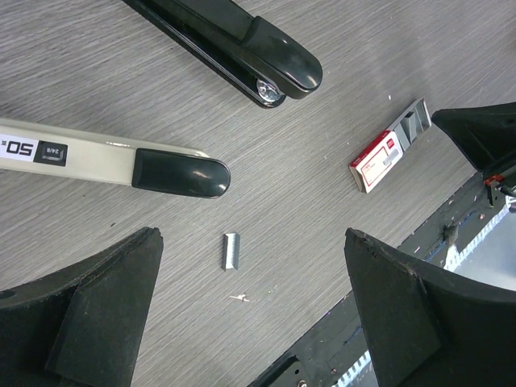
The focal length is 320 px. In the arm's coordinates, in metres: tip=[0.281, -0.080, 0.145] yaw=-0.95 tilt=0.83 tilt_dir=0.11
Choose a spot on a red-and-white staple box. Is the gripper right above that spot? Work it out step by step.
Red-and-white staple box: pixel (387, 156)
Spot straight below the gripper: (177, 192)
Gap right in the image ~ 0.241 m
Gap up in the image ~ 0.023 m
Image right, in the arm's axes = (cos(yaw), sin(yaw)) = (cos(-0.95), sin(-0.95)) = (0.582, -0.813)
Image up, in the arm's axes = (-sin(yaw), cos(yaw)) = (0.813, 0.582)
Move = gap right * image right + gap up * image up = 0.241 * (0.582, -0.813) + 0.023 * (0.813, 0.582) = (0.159, -0.183) m
Target = tip + move = (0.281, -0.080) + (0.159, -0.183) = (0.440, -0.263) m
Length of the move = sqrt(0.159**2 + (-0.183)**2) = 0.242 m
Lined up (within 0.02 m)? 0.242 >= 0.02, so no
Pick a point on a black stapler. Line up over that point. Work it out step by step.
Black stapler: pixel (243, 44)
Spot straight below the gripper: (177, 192)
Gap right in the image ~ 0.032 m
Gap up in the image ~ 0.105 m
Image right, in the arm's axes = (cos(yaw), sin(yaw)) = (cos(-0.95), sin(-0.95)) = (0.582, -0.813)
Image up, in the arm's axes = (-sin(yaw), cos(yaw)) = (0.813, 0.582)
Move = gap right * image right + gap up * image up = 0.032 * (0.582, -0.813) + 0.105 * (0.813, 0.582) = (0.104, 0.035) m
Target = tip + move = (0.281, -0.080) + (0.104, 0.035) = (0.385, -0.045) m
Length of the move = sqrt(0.104**2 + 0.035**2) = 0.110 m
Lined up before the move (within 0.02 m)? 0.110 >= 0.02, so no
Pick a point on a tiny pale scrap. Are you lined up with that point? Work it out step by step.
Tiny pale scrap: pixel (239, 297)
Spot straight below the gripper: (177, 192)
Gap right in the image ~ 0.057 m
Gap up in the image ~ -0.112 m
Image right, in the arm's axes = (cos(yaw), sin(yaw)) = (cos(-0.95), sin(-0.95)) = (0.582, -0.813)
Image up, in the arm's axes = (-sin(yaw), cos(yaw)) = (0.813, 0.582)
Move = gap right * image right + gap up * image up = 0.057 * (0.582, -0.813) + (-0.112) * (0.813, 0.582) = (-0.058, -0.112) m
Target = tip + move = (0.281, -0.080) + (-0.058, -0.112) = (0.223, -0.192) m
Length of the move = sqrt((-0.058)**2 + (-0.112)**2) = 0.126 m
Lined up (within 0.02 m)? 0.126 >= 0.02, so no
